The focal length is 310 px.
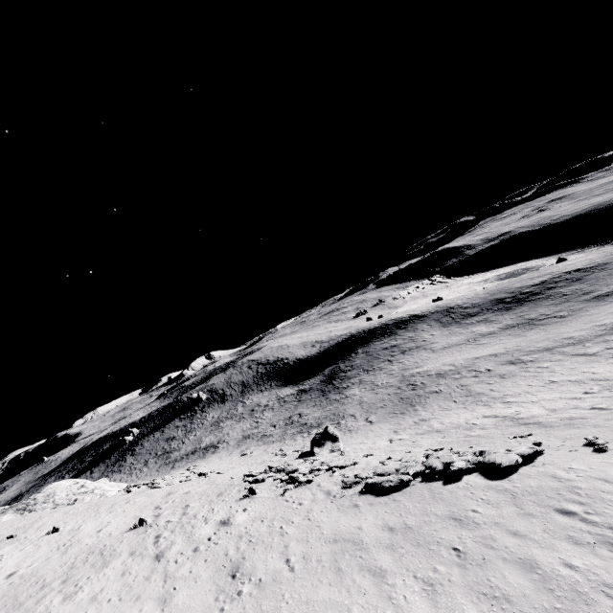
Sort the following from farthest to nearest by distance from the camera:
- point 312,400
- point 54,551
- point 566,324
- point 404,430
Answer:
point 312,400, point 566,324, point 404,430, point 54,551

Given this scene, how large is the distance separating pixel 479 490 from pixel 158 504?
21475 mm

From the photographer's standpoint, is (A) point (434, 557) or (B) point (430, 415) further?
(B) point (430, 415)

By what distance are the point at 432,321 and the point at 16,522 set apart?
236 feet

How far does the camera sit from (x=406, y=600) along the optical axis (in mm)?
8734

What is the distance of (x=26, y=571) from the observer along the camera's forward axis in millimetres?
16078

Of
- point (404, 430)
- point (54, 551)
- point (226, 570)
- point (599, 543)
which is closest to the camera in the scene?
point (599, 543)

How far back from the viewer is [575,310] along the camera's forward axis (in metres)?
43.6

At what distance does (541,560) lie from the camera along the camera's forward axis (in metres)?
8.80

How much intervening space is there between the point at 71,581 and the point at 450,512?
1723cm

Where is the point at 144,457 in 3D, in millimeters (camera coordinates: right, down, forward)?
(-40554, 37683, 76562)

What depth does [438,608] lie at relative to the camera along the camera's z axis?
27.0 ft

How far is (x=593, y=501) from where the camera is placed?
1037 centimetres

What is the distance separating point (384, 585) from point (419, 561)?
141 cm

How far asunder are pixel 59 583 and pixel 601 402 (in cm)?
3044

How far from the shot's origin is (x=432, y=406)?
31469 millimetres

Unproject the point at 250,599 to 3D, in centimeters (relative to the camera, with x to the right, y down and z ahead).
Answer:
(-189, 985, 1031)

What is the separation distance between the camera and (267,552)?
499 inches

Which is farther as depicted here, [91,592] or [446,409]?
[446,409]

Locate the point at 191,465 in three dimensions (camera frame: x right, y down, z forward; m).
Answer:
(-19.31, 26.68, 51.28)

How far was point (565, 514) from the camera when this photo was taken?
10.2m

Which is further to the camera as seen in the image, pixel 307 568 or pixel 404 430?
pixel 404 430

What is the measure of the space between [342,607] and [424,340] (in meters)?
56.6
